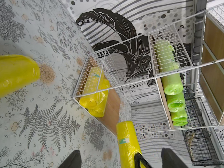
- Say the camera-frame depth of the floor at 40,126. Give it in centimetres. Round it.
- 26 cm
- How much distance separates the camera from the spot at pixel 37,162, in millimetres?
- 240 mm
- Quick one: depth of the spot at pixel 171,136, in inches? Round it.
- 28 in
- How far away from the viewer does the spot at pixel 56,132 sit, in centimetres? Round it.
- 29 cm
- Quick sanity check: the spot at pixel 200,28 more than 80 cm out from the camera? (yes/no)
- no
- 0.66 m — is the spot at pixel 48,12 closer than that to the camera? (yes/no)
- yes
